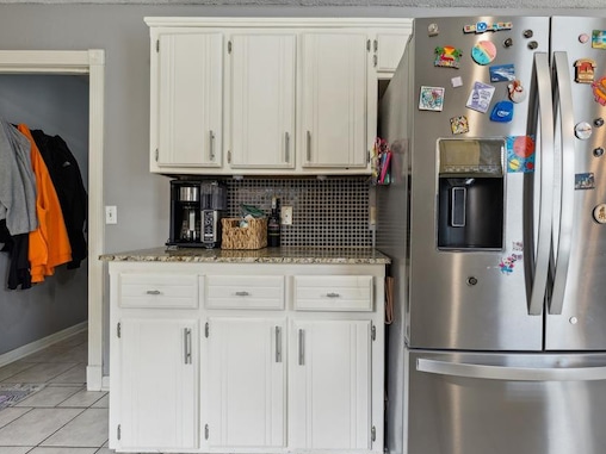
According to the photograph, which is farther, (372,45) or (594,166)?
(372,45)

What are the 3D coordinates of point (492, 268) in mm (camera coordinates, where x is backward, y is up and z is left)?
(-1323, -149, -675)

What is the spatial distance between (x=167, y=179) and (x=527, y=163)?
84.5 inches

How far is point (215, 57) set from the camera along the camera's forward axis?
7.19 ft

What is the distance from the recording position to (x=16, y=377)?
287 cm

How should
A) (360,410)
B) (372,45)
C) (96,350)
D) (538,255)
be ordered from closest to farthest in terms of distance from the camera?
(538,255)
(360,410)
(372,45)
(96,350)

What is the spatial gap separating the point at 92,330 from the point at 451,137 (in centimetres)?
250

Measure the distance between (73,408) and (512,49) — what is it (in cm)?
290

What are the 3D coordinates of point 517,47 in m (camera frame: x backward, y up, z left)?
(-1.29, 0.63, -0.75)

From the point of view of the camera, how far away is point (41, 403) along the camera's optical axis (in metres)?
2.46

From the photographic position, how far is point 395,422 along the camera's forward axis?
1.65 m

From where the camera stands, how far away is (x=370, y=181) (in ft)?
7.86

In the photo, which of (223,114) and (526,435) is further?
(223,114)

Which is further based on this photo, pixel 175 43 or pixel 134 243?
pixel 134 243

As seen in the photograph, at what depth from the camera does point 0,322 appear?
3127 mm

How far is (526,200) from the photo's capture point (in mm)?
1291

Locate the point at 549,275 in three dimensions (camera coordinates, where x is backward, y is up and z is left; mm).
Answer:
(-1273, -170, -855)

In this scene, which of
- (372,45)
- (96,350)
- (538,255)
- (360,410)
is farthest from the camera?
(96,350)

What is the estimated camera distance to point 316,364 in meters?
1.74

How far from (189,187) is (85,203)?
1.80 metres

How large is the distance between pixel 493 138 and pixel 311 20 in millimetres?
1335

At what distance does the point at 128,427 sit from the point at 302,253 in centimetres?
113

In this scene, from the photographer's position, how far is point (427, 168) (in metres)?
1.37
